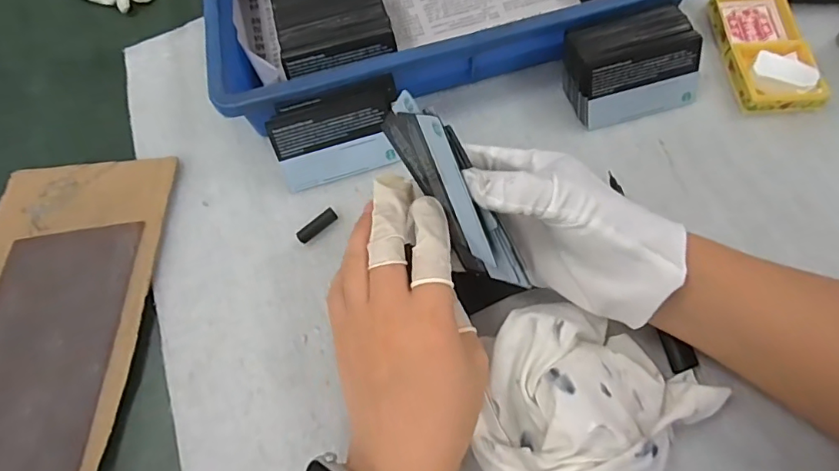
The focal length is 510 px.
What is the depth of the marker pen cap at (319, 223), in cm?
35.6
